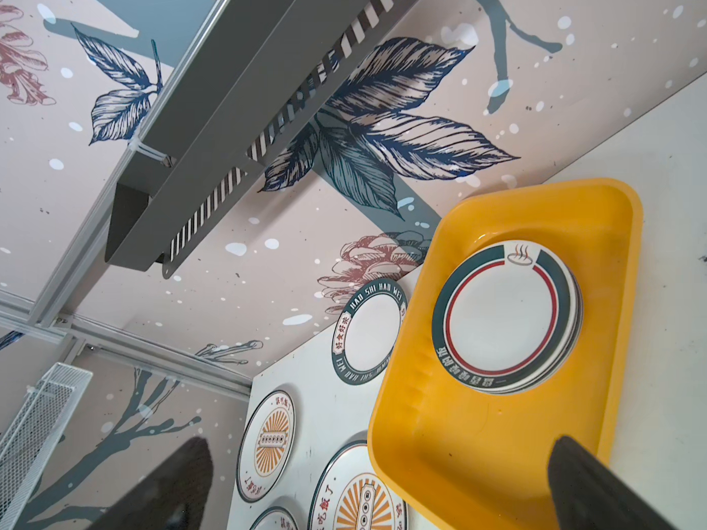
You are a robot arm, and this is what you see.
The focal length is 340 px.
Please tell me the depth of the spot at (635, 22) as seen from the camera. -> 359 mm
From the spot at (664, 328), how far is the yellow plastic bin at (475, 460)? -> 229 mm
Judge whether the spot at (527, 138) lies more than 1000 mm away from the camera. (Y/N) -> N
